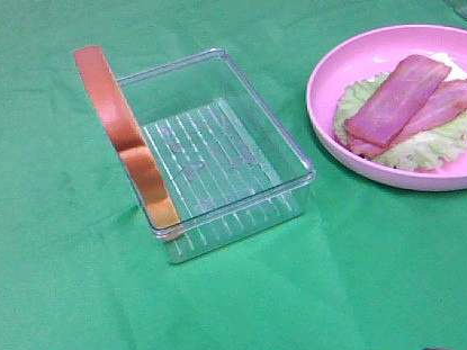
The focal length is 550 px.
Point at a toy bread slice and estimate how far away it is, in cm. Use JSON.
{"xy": [117, 118], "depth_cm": 36.2}
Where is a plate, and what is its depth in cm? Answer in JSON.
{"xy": [373, 53], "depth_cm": 55.9}
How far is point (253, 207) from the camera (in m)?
0.436
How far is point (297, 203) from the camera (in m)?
0.451
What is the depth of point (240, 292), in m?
0.417
